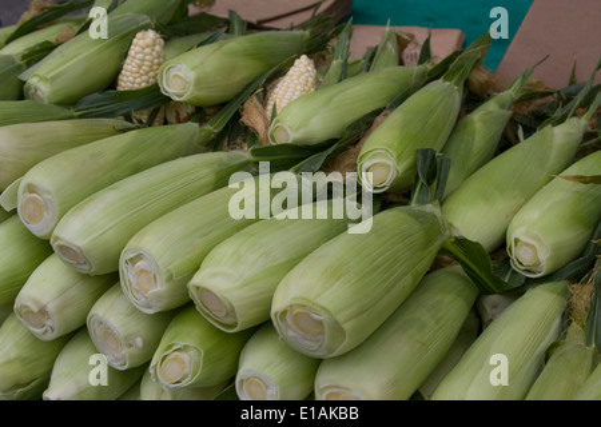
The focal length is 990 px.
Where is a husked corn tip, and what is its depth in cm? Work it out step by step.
Position in the image: (293, 84)
Edge pixels: (267, 112), (314, 63)
Apparent size = sqrt((314 - 267)^2 + (112 - 63)^2) = 68 px
Actual size: about 7.1 cm
Depth = focal length * actual size / apparent size = 990 * 7.1 / 68 = 103.4 cm
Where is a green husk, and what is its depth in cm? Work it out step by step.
Position in the image: (136, 207)
Edge pixels: (56, 252), (243, 152)
Apparent size = sqrt((243 - 56)^2 + (252 - 152)^2) = 212 px
Actual size: about 18.6 cm
Depth = focal length * actual size / apparent size = 990 * 18.6 / 212 = 86.9 cm
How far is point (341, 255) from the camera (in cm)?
78.1
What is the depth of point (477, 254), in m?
0.832
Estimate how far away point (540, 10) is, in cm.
115.0
